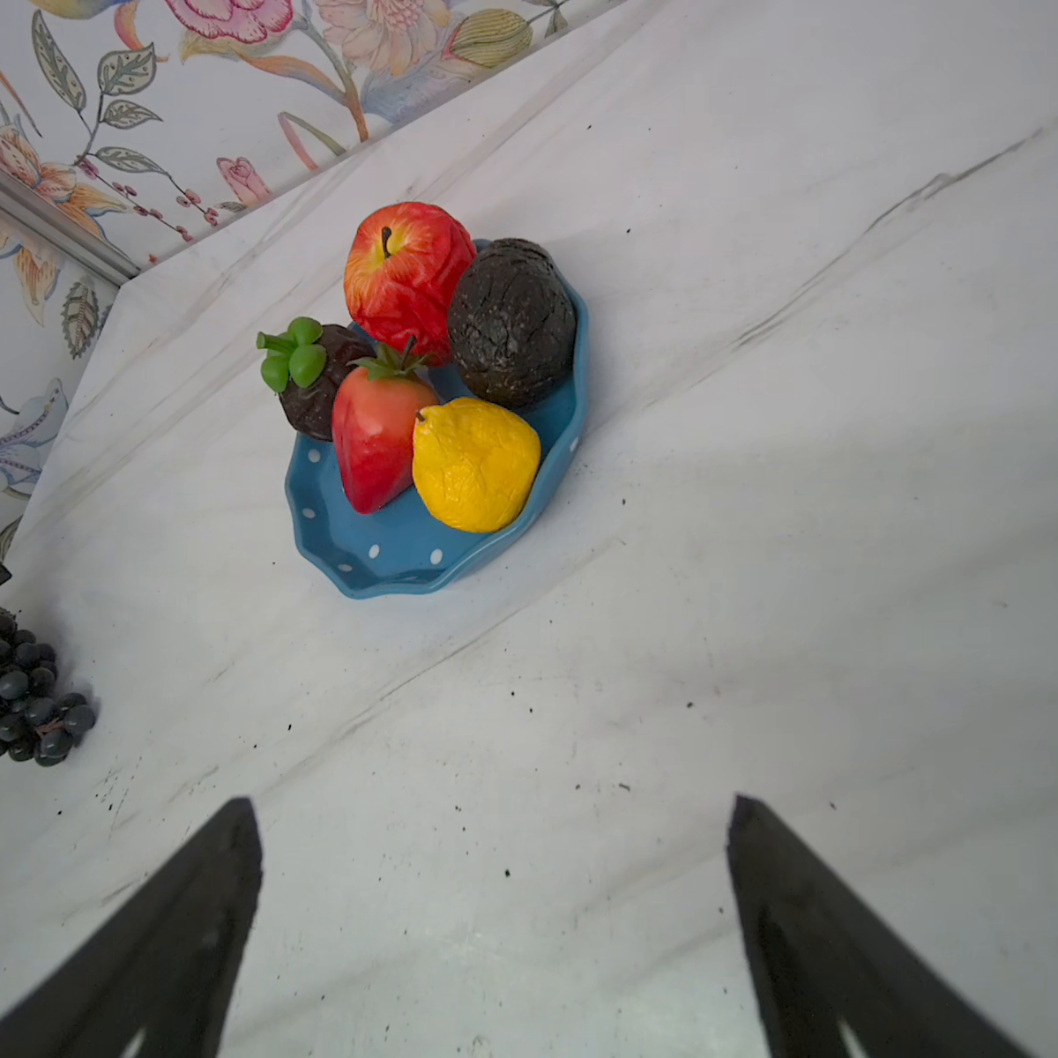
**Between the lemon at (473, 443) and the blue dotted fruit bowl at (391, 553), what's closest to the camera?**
The lemon

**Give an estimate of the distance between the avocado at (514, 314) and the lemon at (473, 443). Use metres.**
0.053 metres

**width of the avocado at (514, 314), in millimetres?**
57 millimetres

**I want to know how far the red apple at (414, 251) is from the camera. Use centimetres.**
28.7 centimetres

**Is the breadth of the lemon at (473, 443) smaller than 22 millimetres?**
No

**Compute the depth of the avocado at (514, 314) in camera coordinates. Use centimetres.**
24.6 centimetres

